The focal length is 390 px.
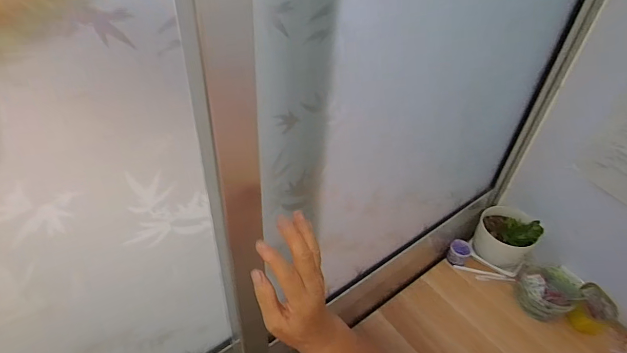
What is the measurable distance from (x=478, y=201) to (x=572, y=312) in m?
0.32

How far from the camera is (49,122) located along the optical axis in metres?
0.29

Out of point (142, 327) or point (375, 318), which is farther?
point (375, 318)

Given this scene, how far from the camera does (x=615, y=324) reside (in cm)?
88.1

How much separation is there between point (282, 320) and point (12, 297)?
0.814 feet

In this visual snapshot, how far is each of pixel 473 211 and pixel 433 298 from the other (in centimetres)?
25.8

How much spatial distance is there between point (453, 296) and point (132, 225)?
79.6 centimetres

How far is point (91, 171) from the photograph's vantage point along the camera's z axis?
0.33 metres

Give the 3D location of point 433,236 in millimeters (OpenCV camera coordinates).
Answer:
(312, 156, 1010)

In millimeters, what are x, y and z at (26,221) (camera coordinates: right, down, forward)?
(-237, 37, 322)

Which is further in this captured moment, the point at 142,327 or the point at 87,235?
the point at 142,327

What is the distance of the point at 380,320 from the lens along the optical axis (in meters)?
0.88

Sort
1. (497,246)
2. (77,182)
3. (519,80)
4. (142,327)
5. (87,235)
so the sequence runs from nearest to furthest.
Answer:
(77,182) < (87,235) < (142,327) < (519,80) < (497,246)

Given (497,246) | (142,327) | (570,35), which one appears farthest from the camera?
(497,246)

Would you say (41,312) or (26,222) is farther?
(41,312)

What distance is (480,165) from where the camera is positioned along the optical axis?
99.9 centimetres

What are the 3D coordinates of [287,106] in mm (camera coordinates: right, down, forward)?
(-26, -69, 387)

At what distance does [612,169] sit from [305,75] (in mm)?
761

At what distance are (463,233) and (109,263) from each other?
0.89 m

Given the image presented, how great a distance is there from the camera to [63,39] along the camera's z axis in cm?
26.8

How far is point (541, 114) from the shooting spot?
85.4 centimetres

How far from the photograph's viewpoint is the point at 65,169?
31.9 cm

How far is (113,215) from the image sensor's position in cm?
37.1
